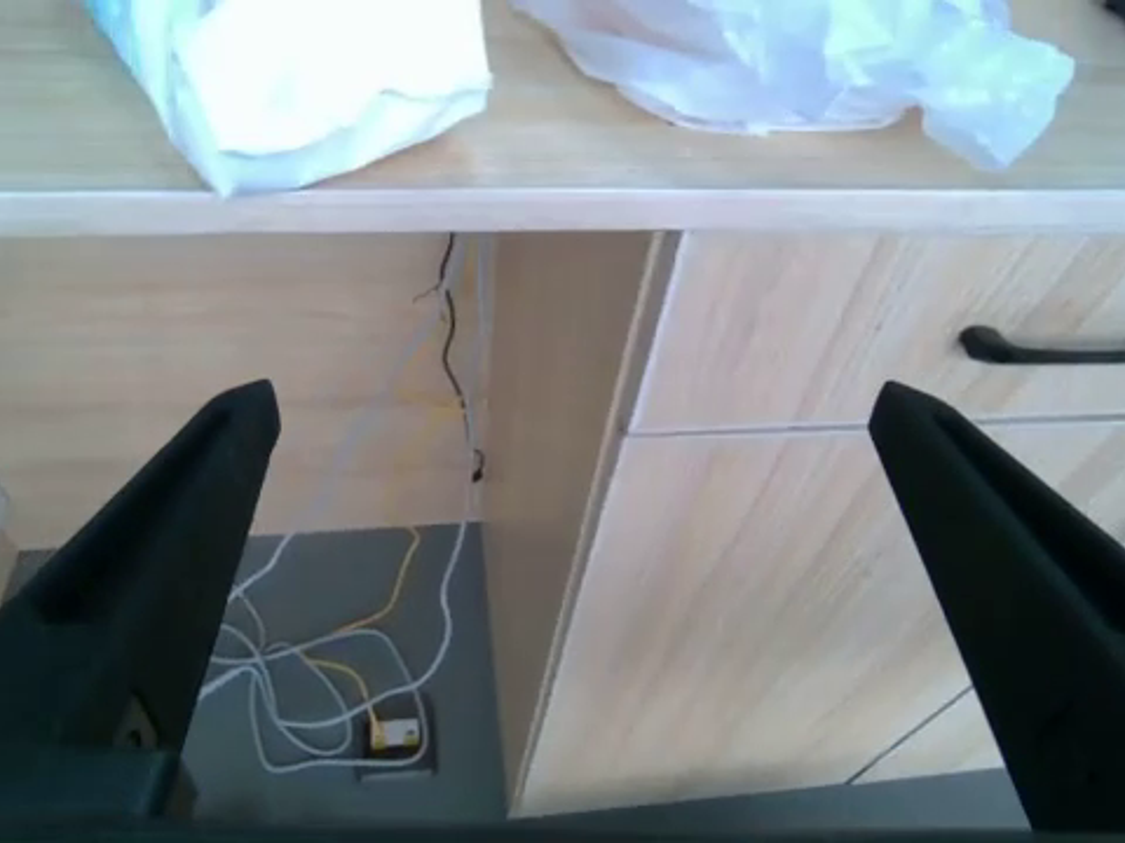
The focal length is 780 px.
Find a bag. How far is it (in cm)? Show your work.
Pixel: (737, 66)
Edges: (615, 84), (1065, 84)
Span in the image = 1065 − 615 = 450 px
Real span ≈ 17.5 cm
Depth = focal length × real span / span in the image = 780 × 17.5 / 450 = 30.3 cm
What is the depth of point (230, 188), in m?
0.262
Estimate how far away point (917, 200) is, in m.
0.326
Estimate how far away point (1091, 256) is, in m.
0.362
